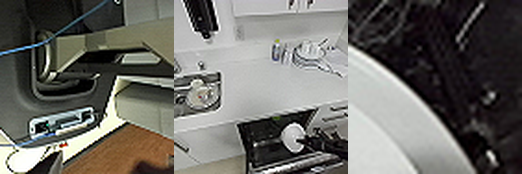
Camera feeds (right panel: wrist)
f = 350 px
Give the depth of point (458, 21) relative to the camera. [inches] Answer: 38.3 in
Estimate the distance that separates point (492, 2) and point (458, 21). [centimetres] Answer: 11.4 cm
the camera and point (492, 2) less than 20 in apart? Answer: no
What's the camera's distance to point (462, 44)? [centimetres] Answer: 94.1 cm
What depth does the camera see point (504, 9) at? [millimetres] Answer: 873 mm
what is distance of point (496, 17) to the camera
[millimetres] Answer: 882 mm
